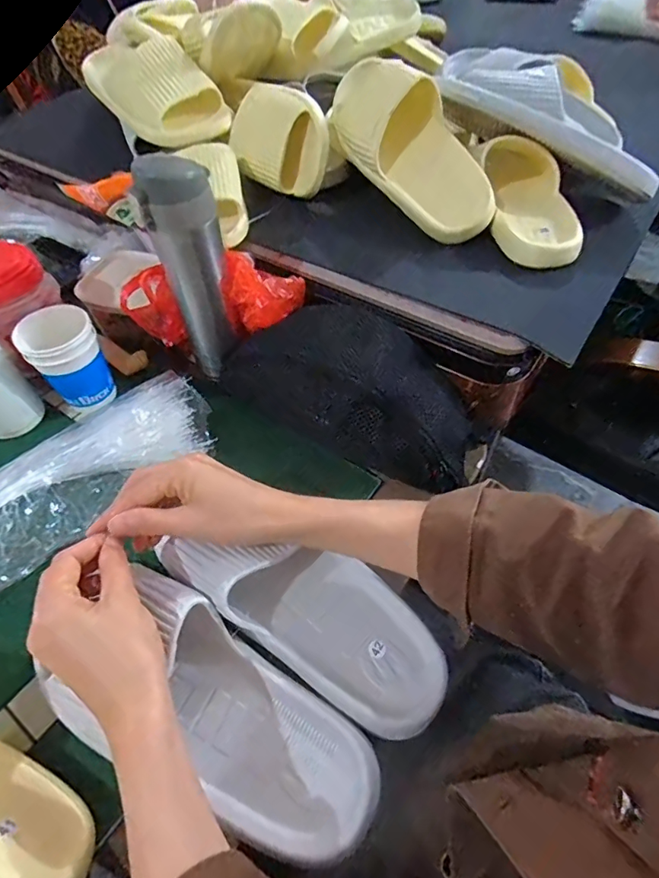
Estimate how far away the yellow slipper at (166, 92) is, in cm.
60.0
